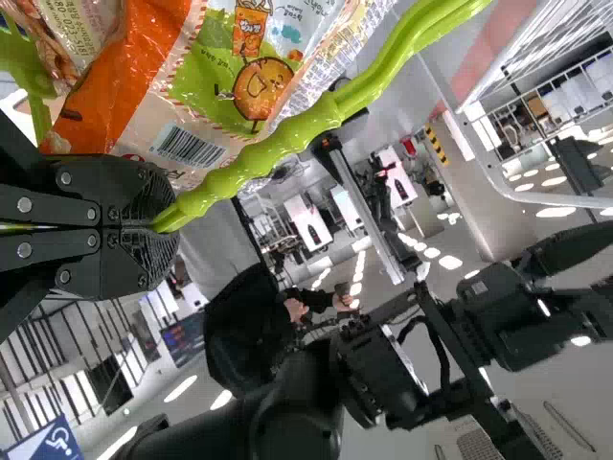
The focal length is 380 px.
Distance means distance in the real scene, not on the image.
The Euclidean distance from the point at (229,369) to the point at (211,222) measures 57.2 centimetres.
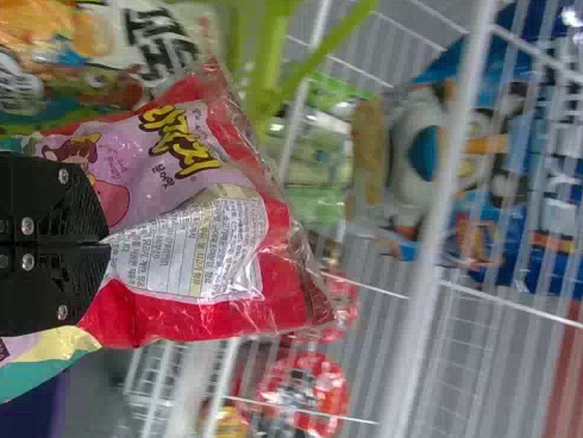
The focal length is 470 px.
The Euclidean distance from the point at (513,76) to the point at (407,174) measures 12.6 centimetres.
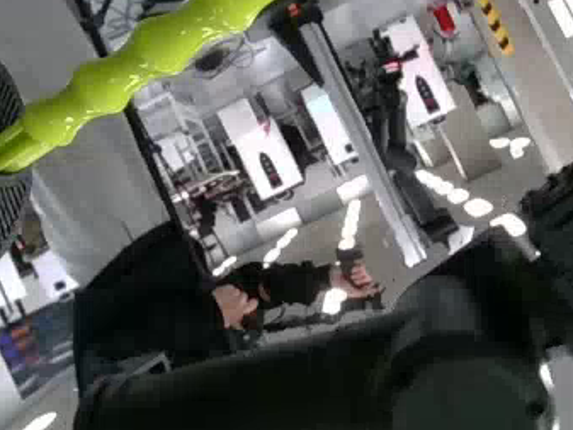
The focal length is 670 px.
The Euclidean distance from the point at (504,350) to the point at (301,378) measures 9.2 centimetres.
